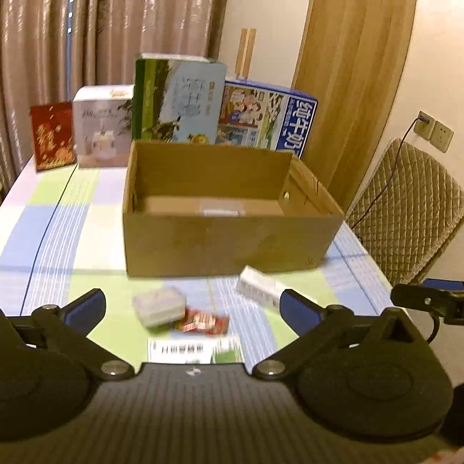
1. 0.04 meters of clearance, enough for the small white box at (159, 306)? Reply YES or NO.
NO
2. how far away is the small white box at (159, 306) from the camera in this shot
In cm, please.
~30.8 centimeters
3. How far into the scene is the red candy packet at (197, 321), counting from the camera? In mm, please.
~337 millimeters
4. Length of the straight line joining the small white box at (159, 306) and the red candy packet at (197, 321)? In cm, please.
~6.1 centimeters
